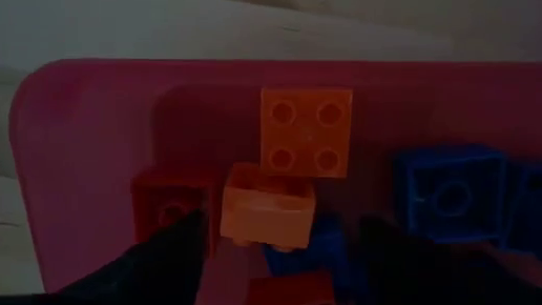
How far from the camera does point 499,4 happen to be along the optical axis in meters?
0.128

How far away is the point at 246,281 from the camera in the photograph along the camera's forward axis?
16.0 centimetres

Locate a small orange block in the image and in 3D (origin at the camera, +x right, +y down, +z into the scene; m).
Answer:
(269, 208), at (-0.001, 0.019, 0.115)

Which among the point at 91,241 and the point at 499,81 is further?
the point at 91,241

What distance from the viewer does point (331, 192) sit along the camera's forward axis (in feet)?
0.481

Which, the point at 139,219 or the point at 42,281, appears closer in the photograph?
the point at 139,219

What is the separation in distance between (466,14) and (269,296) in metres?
0.125

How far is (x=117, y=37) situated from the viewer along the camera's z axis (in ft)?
0.448

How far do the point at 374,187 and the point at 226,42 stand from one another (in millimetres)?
85

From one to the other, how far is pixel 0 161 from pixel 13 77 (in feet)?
0.136

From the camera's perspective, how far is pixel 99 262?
0.162 metres

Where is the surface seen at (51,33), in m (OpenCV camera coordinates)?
(-0.091, -0.049, 0.137)

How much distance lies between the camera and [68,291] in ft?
0.185

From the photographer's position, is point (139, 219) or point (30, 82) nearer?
point (139, 219)

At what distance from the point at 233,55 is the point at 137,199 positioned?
6.6cm

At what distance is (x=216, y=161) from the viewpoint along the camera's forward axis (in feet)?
0.471

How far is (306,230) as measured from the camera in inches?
4.62

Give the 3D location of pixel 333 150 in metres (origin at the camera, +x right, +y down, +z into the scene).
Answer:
(0.021, 0.000, 0.116)
